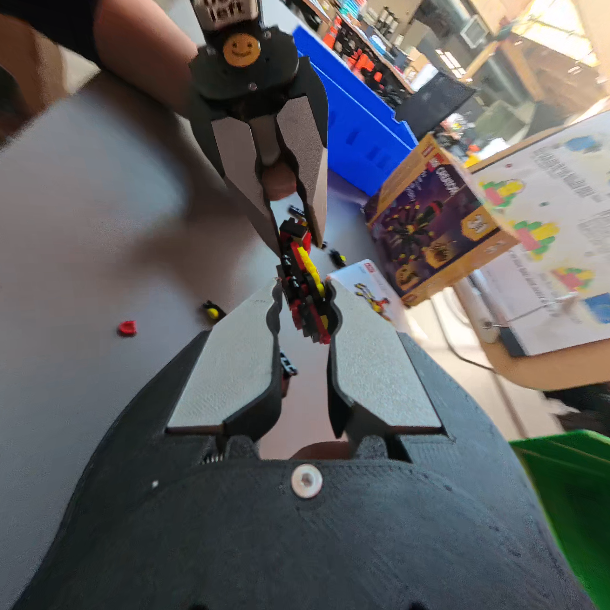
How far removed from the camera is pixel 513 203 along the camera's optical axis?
13.96 inches

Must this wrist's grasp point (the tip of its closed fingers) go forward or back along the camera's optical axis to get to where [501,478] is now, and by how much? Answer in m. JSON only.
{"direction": "back", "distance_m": 0.099}

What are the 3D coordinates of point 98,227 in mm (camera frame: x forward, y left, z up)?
(175, 141, 53)

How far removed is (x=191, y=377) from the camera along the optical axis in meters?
0.076

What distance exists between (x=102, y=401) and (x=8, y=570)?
6.0cm

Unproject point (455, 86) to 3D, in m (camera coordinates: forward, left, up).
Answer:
(1.295, -0.760, 1.107)

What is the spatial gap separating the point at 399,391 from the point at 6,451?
156 mm

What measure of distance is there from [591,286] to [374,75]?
5045 millimetres

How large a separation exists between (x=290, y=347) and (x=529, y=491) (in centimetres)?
17.1

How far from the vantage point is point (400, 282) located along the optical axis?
34.9cm

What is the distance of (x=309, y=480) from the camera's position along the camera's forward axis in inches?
2.04

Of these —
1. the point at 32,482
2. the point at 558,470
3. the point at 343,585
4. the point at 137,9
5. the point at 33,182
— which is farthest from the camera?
the point at 558,470

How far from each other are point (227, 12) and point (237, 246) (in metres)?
0.154

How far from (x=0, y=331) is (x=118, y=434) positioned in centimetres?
11.9

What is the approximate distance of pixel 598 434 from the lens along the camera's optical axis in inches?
8.39

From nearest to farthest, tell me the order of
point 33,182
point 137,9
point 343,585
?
point 343,585
point 33,182
point 137,9

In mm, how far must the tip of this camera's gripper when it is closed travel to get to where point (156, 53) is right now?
284

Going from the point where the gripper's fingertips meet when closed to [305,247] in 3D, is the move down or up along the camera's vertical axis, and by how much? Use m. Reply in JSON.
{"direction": "up", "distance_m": 0.023}

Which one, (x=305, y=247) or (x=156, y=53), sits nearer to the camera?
(x=305, y=247)

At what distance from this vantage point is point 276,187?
9.37 inches

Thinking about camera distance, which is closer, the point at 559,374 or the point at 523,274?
the point at 559,374

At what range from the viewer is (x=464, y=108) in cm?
460.3

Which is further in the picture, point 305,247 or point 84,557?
point 305,247

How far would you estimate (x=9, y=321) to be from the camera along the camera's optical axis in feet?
0.412

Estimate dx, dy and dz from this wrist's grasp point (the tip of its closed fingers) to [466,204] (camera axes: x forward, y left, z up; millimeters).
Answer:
(136, -182, 99)

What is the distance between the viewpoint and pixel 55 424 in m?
0.116

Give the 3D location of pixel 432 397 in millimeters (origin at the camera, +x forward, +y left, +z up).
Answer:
(71, -35, -26)
